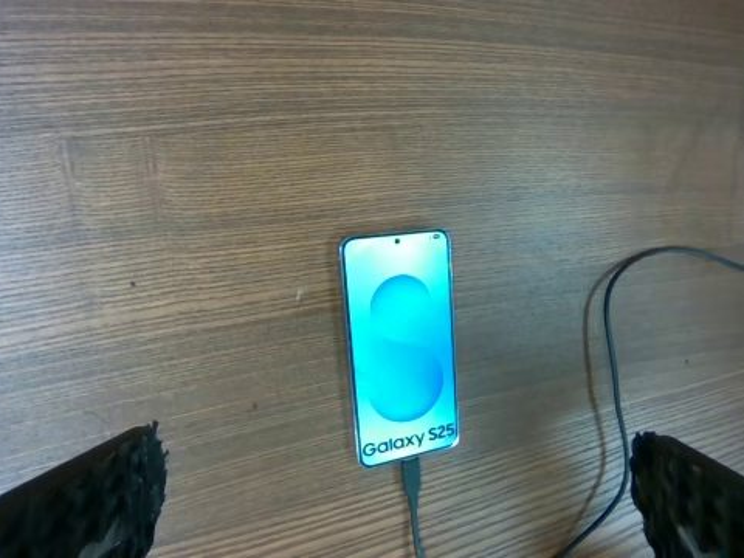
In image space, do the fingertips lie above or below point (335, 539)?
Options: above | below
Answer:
above
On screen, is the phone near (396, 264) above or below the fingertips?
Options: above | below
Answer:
above
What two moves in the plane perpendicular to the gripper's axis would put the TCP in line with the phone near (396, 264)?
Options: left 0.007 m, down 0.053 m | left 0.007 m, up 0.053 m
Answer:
left 0.007 m, down 0.053 m
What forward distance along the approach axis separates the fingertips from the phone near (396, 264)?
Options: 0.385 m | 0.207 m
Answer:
0.207 m
